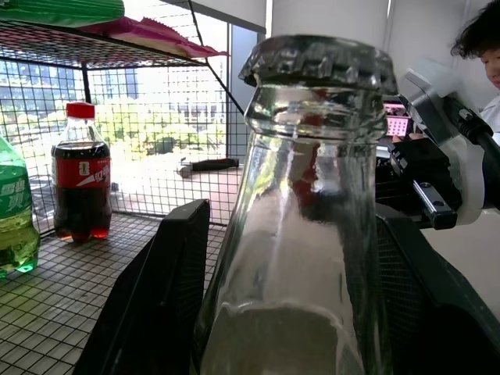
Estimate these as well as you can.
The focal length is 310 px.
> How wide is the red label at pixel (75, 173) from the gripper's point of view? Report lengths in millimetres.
The red label at pixel (75, 173): about 31 mm.
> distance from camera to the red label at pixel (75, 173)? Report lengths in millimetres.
Its depth is about 335 mm.
